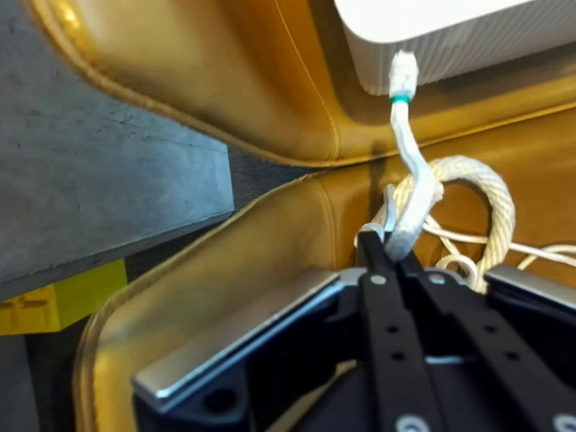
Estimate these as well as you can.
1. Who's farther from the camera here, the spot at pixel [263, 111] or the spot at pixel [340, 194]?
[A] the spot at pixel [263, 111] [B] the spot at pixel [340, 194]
B
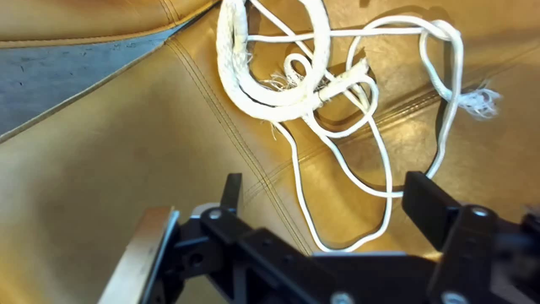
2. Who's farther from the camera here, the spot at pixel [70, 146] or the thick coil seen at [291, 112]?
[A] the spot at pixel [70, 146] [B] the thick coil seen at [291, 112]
B
